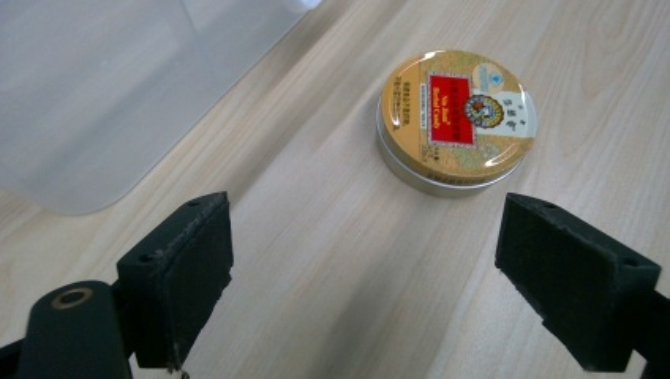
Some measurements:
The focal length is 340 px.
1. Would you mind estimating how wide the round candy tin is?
0.072 meters
